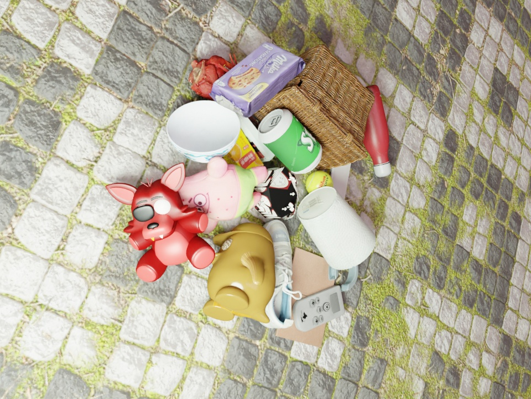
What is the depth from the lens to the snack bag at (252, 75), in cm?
102.6
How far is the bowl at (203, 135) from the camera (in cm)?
101.7
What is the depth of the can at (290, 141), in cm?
110.4
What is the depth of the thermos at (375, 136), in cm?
133.7
